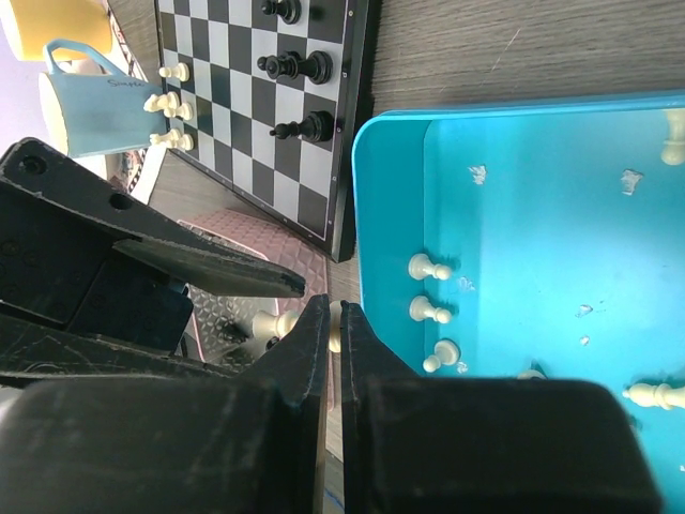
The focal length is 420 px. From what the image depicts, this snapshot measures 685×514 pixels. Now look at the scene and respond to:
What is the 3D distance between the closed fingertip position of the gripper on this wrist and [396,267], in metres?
0.10

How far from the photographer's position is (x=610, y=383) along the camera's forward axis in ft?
0.64

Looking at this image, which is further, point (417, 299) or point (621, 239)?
point (417, 299)

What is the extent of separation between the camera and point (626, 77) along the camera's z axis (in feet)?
0.53

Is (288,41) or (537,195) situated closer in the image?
(537,195)

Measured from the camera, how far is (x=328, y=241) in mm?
297

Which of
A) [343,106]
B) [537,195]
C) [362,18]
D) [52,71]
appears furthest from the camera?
[52,71]

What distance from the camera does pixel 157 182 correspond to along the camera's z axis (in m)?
0.56

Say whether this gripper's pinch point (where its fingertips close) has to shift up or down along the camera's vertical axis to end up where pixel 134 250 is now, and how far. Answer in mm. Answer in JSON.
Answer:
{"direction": "up", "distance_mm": 21}

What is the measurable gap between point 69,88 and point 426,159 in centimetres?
35.8

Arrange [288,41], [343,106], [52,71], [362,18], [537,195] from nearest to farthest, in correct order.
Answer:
[537,195]
[362,18]
[343,106]
[288,41]
[52,71]

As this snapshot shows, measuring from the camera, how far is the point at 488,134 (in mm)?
205

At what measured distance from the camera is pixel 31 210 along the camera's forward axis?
6.37 inches

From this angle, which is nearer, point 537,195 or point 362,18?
point 537,195

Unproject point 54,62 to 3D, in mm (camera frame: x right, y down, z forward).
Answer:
(-288, -192, 412)

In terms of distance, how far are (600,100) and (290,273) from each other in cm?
12.2

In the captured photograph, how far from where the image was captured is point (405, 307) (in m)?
0.25

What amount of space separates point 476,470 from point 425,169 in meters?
0.22

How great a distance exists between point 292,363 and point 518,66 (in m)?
0.17

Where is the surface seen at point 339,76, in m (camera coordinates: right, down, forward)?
(-0.003, -0.106, 0.246)

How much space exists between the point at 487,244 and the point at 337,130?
11.4 cm

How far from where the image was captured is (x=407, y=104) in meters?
0.24

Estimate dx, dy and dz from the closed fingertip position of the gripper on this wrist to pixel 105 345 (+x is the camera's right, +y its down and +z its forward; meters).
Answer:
(-0.084, 0.014, 0.001)

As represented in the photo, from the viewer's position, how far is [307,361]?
0.09 metres

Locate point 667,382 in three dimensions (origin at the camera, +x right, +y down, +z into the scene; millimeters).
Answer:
(137, 54, 176)

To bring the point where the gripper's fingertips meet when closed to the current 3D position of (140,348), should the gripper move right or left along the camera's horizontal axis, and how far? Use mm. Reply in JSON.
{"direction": "left", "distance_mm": 74}
